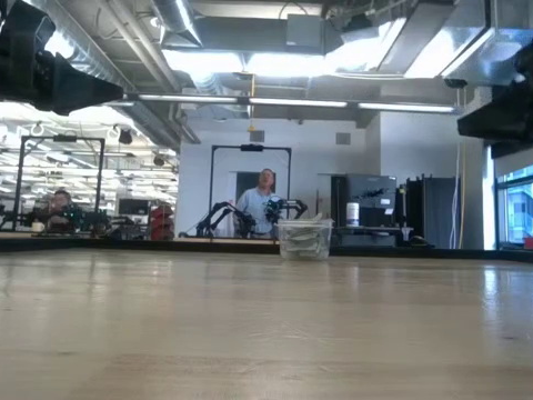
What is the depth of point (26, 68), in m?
0.355
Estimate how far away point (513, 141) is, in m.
0.482
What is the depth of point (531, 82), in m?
0.377
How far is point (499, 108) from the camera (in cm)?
44.7
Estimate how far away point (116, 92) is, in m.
0.459
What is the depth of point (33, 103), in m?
0.441
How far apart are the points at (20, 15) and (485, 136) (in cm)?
58.8
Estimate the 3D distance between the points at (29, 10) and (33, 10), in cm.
0.4
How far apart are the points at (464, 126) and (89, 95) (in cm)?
47.3
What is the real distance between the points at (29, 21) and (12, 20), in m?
0.016
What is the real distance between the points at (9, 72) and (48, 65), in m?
0.063
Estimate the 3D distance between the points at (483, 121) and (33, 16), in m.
0.549
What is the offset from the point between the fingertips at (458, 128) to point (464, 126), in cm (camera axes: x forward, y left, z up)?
-2.2, 0.2, -0.1
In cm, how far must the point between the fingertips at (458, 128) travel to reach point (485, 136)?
3.8
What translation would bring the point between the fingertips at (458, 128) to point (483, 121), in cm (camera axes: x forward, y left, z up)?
-3.7, -1.4, 0.1
